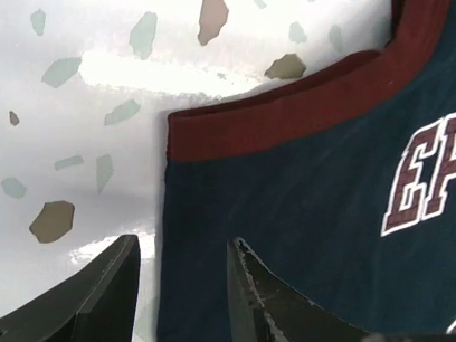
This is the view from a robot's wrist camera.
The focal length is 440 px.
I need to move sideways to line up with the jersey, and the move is 10.1 cm right.
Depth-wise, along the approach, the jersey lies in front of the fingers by 6.1 cm.
